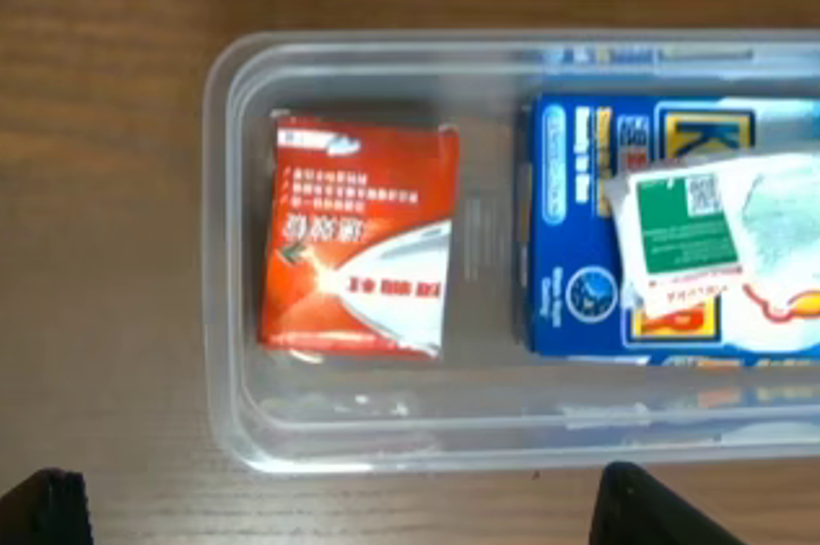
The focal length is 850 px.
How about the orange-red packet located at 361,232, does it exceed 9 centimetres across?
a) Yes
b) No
b)
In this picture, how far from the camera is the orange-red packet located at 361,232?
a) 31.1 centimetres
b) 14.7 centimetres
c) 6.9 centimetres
a)
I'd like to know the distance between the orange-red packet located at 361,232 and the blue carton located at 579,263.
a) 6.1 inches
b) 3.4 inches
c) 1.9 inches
b)
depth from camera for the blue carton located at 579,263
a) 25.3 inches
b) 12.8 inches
b)
